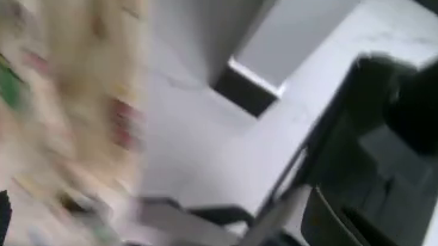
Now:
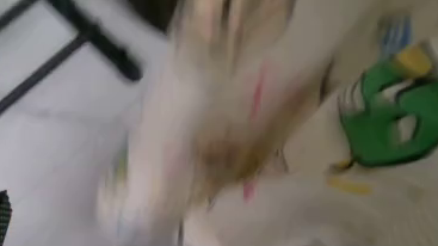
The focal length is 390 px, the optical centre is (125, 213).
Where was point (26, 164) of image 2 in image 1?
out of view
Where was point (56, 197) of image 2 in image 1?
out of view
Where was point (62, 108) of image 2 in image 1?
out of view
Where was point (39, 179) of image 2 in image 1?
out of view
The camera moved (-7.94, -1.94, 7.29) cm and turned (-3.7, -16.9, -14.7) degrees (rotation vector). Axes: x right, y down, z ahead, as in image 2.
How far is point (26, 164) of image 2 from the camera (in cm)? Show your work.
Match in image 1: out of view, so can't triangulate
Estimated depth: about 72.8 cm
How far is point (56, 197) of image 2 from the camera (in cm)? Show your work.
Match in image 1: out of view, so can't triangulate
Estimated depth: about 71.5 cm
